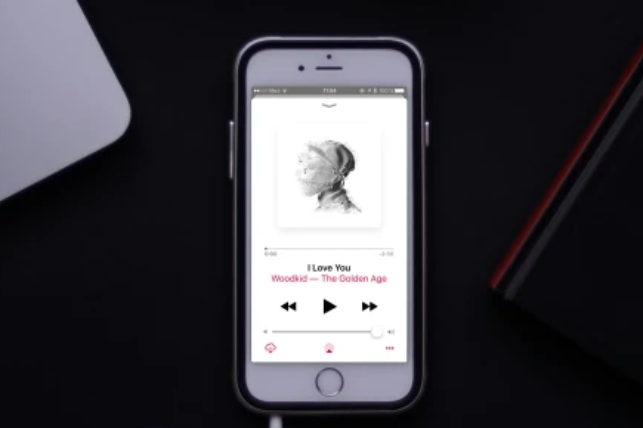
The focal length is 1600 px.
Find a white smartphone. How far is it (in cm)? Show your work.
Position in the image: (328, 225)
Edge pixels: (328, 39), (328, 411)
Span in pixels = 411 - 39 = 372 px
True span: about 14.1 cm
Distance = focal length * true span / span in pixels = 1600 * 14.1 / 372 = 60.6 cm
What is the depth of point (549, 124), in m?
0.614
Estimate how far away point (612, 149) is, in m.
0.593
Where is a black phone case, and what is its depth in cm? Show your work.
Position in the image: (416, 223)
Edge pixels: (327, 412), (336, 37)
Span in pixels = sqrt((336 - 327)^2 + (412 - 37)^2) = 375 px
True span: about 14.2 cm
Distance = focal length * true span / span in pixels = 1600 * 14.2 / 375 = 60.6 cm
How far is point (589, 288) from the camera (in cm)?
59.3
